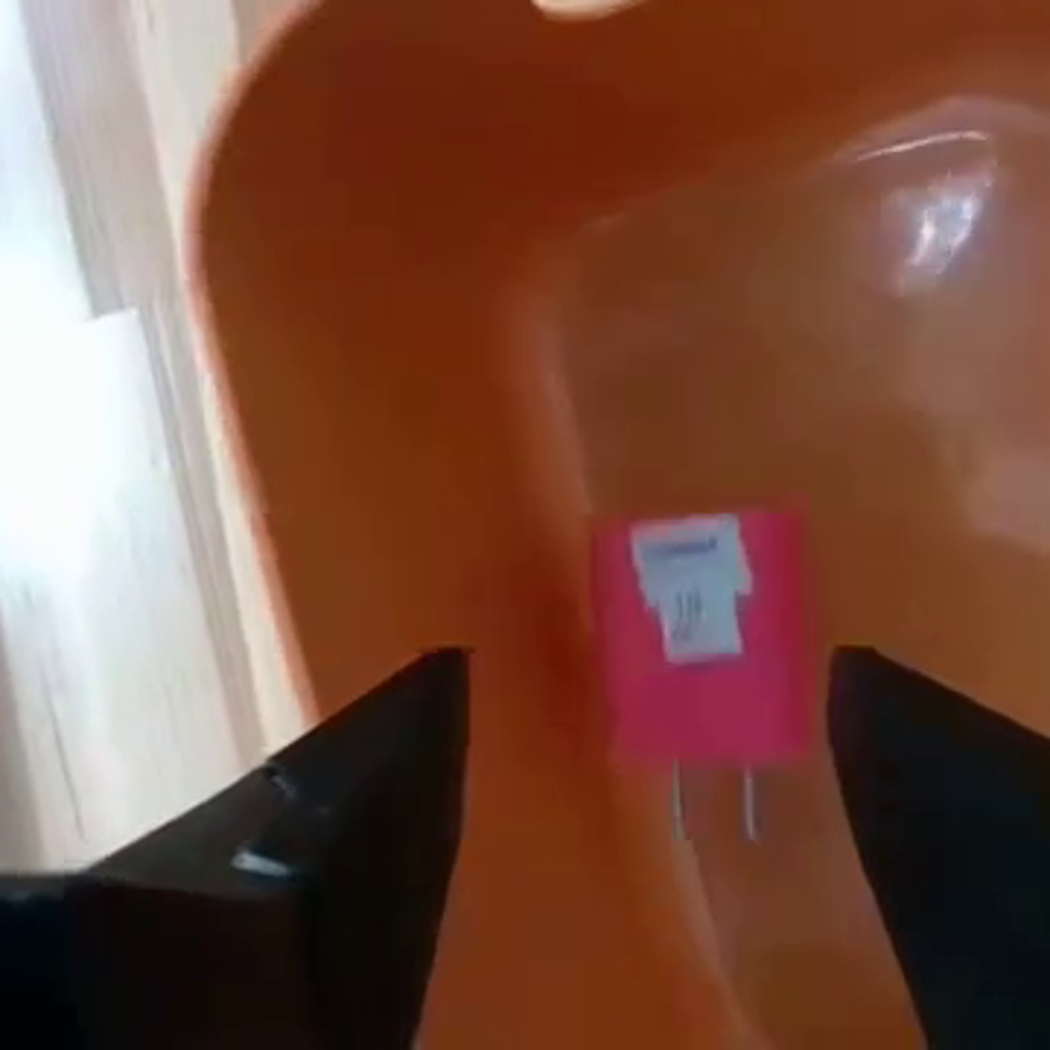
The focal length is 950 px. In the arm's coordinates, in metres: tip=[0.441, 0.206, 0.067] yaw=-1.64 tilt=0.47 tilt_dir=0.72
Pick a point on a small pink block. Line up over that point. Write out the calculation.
Small pink block: pixel (698, 578)
Spot straight below the gripper: (738, 647)
Offset right in the image ≈ -0.006 m
Offset up in the image ≈ 0.011 m
Image right, in the arm's axes = (cos(yaw), sin(yaw)) = (cos(-1.64), sin(-1.64)) = (-0.069, -0.998)
Image up, in the arm's axes = (-sin(yaw), cos(yaw)) = (0.998, -0.069)
Move = offset right · image right + offset up · image up = -0.006 · (-0.069, -0.998) + 0.011 · (0.998, -0.069) = (0.011, 0.005) m
Goal = tip + move = (0.441, 0.206) + (0.011, 0.005) = (0.452, 0.211) m
Length of the move = √(0.011² + 0.005²) = 0.012 m
Lined up to begin with (within 0.02 m)? 0.012 < 0.02, so yes
